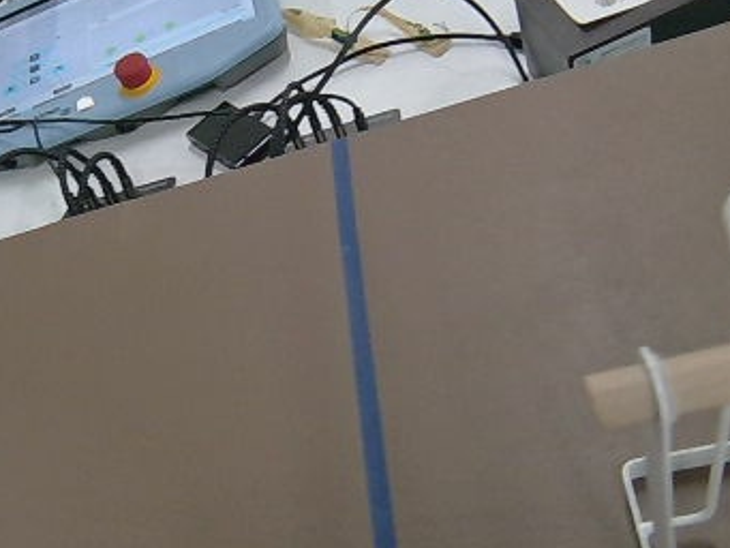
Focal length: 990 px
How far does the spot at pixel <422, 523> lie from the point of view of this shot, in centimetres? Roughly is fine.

Roughly 42 centimetres.

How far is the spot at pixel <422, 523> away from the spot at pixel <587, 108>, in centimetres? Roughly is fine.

Roughly 24 centimetres.

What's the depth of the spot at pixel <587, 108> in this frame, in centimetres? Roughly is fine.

Roughly 54 centimetres.

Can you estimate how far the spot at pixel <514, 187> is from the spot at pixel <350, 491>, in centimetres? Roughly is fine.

Roughly 18 centimetres.

